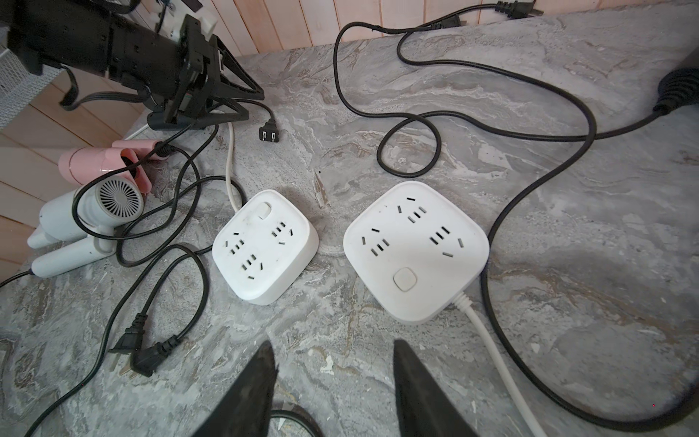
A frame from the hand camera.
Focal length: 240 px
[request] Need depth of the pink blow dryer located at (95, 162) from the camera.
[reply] About 0.377 metres from the camera.
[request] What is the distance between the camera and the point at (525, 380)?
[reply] Approximately 0.170 metres.
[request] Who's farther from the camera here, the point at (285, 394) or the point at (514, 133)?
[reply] Looks like the point at (514, 133).
